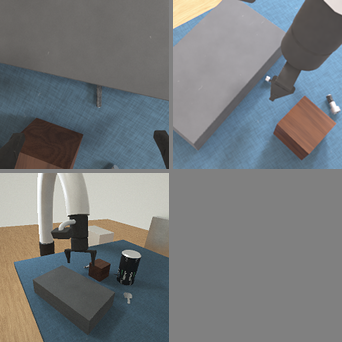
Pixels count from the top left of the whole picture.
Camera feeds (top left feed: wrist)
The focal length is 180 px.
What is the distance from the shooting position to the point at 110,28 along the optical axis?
0.123 metres

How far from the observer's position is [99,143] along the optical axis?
20.7cm

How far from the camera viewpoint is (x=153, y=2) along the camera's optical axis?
0.113 m

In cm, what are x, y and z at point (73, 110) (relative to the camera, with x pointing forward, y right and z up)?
(20.3, -1.2, -2.9)

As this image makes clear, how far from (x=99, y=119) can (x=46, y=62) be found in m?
0.095

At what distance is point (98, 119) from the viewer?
0.200 metres

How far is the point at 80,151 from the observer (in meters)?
0.215

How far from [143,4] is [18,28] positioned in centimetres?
9.0

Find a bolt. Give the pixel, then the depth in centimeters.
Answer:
(98, 95), 18.5 centimeters

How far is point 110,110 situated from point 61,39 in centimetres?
9.9

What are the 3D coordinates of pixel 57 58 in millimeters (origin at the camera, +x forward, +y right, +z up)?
(136, -21, 20)

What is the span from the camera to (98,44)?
127 mm

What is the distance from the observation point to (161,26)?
11.6cm

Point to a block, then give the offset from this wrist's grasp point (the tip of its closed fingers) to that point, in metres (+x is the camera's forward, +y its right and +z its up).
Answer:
(48,146), offset (0.040, -0.038, -0.022)

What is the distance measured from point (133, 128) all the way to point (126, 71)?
9.1cm

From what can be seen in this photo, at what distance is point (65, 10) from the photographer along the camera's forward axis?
4.96 inches
